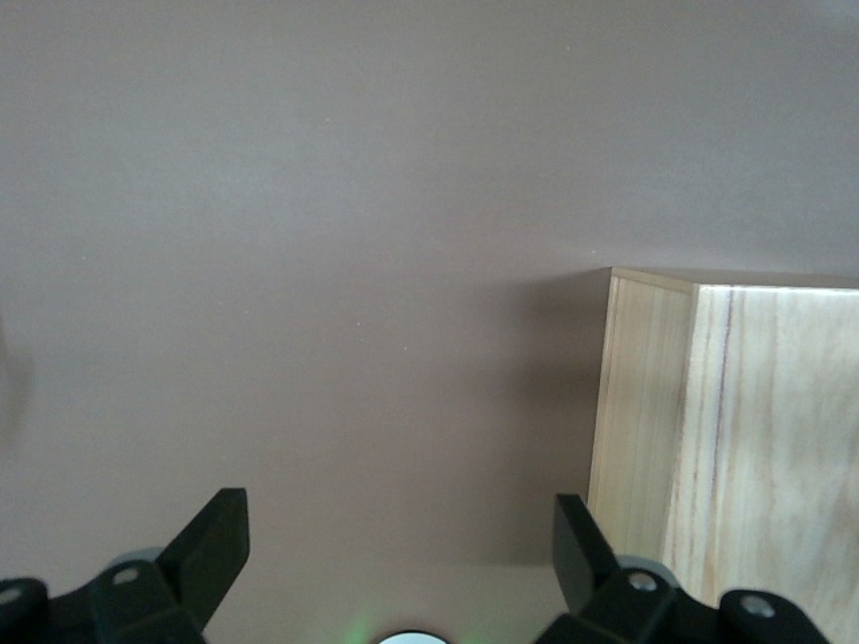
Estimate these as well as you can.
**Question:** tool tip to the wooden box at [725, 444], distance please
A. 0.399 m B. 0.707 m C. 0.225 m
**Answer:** A

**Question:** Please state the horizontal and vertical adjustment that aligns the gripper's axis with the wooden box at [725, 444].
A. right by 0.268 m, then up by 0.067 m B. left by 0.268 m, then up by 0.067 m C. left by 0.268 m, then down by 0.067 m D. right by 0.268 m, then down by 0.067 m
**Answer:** D

